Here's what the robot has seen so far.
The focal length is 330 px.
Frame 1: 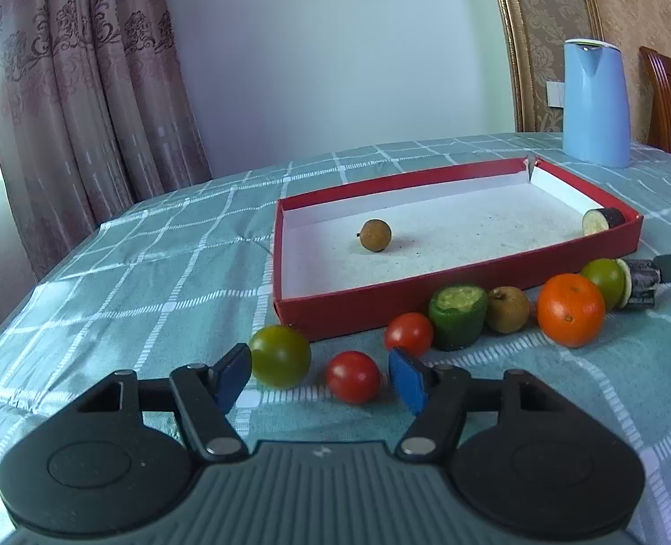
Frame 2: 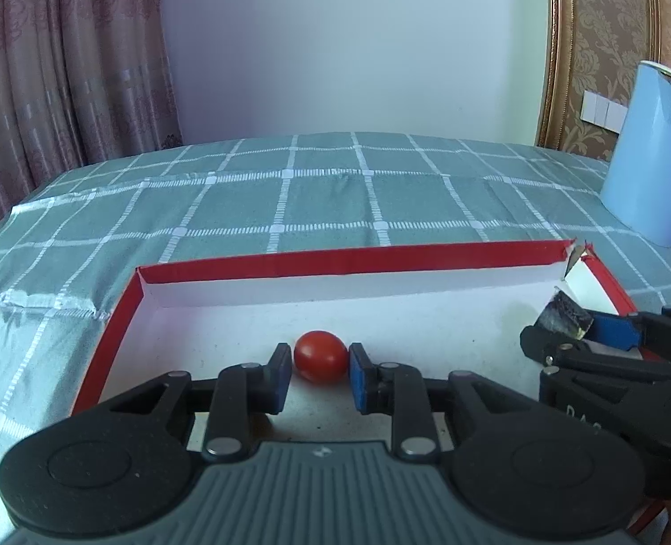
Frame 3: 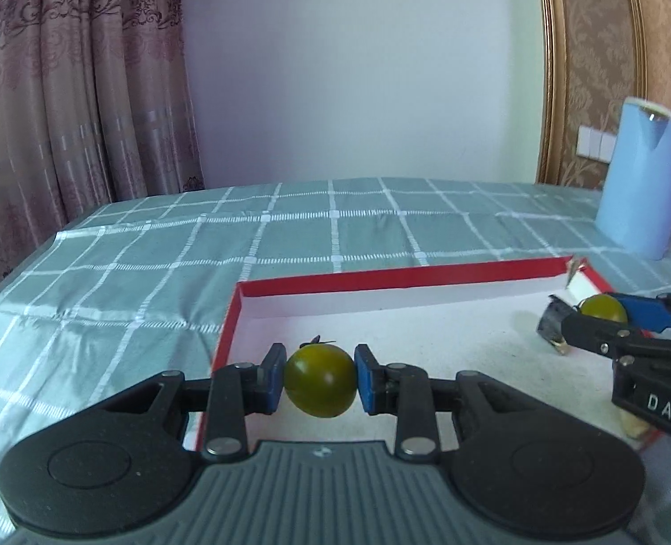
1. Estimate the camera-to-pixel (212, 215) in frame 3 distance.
44.3 centimeters
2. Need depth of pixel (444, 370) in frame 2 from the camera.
16.9 centimeters
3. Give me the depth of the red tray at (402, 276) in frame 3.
25.9 centimeters
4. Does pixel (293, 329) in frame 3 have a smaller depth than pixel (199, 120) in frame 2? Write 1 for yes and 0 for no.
1
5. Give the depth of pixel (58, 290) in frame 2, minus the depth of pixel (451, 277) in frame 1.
2.9 centimeters
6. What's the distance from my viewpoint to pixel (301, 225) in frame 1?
35.1 centimeters
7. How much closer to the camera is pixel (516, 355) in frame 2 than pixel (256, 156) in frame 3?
96.7 centimeters
